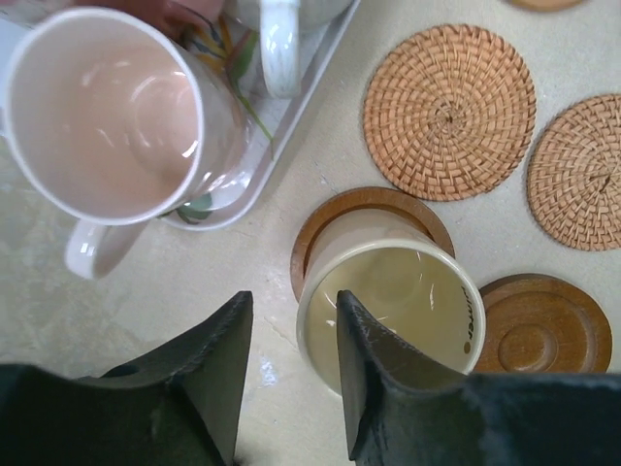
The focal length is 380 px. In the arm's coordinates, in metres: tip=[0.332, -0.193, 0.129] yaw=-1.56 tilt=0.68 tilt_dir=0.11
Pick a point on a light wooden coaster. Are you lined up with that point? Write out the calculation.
Light wooden coaster: at (449, 116)
Spot straight below the gripper: (297, 290)
Gap right in the picture ≈ 0.085 m
Gap up in the picture ≈ 0.086 m
Picture right, in the arm's axes = (cos(yaw), sin(yaw)) = (cos(-1.56), sin(-1.56)) = (0.011, -1.000)
Picture up, in the arm's axes = (-sin(yaw), cos(yaw)) = (1.000, 0.011)
Move = gap right × picture right + gap up × picture up = 0.085 × (0.011, -1.000) + 0.086 × (1.000, 0.011) = (0.087, -0.084) m
Goal = tip + move = (0.332, -0.193) + (0.087, -0.084) = (0.419, -0.277) m
Distance to move = √(0.087² + (-0.084)²) = 0.121 m
Lined up (within 0.02 m)? 0.121 ≥ 0.02, so no
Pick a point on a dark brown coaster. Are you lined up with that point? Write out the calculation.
Dark brown coaster: at (393, 201)
Spot straight below the gripper: (297, 290)
Gap right in the picture ≈ 0.051 m
Gap up in the picture ≈ 0.032 m
Picture right, in the arm's axes = (cos(yaw), sin(yaw)) = (cos(-1.56), sin(-1.56)) = (0.011, -1.000)
Picture up, in the arm's axes = (-sin(yaw), cos(yaw)) = (1.000, 0.011)
Move = gap right × picture right + gap up × picture up = 0.051 × (0.011, -1.000) + 0.032 × (1.000, 0.011) = (0.033, -0.051) m
Goal = tip + move = (0.332, -0.193) + (0.033, -0.051) = (0.365, -0.244) m
Distance to move = √(0.033² + (-0.051)²) = 0.061 m
Lined up (within 0.02 m)? 0.061 ≥ 0.02, so no
